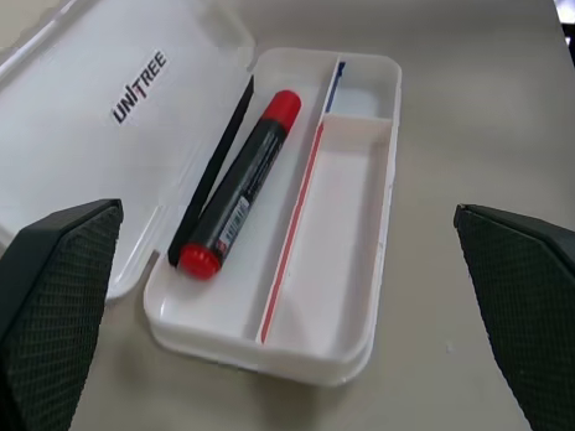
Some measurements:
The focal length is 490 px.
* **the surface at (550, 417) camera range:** 7.5cm
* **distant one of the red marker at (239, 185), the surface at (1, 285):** the red marker at (239, 185)
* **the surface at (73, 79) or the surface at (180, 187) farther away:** the surface at (180, 187)
